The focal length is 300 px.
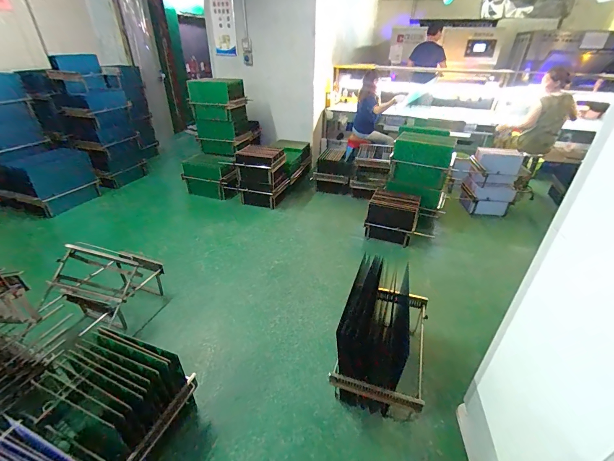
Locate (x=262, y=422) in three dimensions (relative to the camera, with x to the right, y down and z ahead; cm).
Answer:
(-22.8, 98.6, 155.5)

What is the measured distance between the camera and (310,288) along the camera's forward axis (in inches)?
94.26

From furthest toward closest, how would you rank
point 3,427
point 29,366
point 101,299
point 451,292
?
point 451,292, point 101,299, point 29,366, point 3,427

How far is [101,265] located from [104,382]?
1.019 meters

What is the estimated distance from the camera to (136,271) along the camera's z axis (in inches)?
82.12

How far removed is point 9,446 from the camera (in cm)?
118.1

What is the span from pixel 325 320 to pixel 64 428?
142.4 cm

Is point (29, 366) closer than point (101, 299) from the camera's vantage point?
Yes

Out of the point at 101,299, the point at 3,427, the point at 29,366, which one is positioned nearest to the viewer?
the point at 3,427

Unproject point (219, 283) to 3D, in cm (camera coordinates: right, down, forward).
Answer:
(-70.7, 42.9, 244.1)

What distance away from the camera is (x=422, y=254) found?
9.036 ft

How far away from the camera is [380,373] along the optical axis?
1.443m

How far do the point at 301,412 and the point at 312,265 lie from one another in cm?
125.1

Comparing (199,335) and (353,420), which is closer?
(353,420)

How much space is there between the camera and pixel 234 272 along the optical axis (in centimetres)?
256.6

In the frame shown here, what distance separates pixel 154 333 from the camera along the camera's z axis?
1.955 m

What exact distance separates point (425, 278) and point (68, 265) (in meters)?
2.551

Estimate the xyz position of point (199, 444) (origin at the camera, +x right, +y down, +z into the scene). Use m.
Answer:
(-0.517, 1.024, 1.444)

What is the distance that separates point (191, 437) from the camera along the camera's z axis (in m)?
1.467

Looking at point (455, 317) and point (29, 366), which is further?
point (455, 317)

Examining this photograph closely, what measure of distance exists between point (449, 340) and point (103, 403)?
6.015 ft

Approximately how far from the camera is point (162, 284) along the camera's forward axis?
239.7 cm

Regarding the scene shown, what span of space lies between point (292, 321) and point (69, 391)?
1.214m
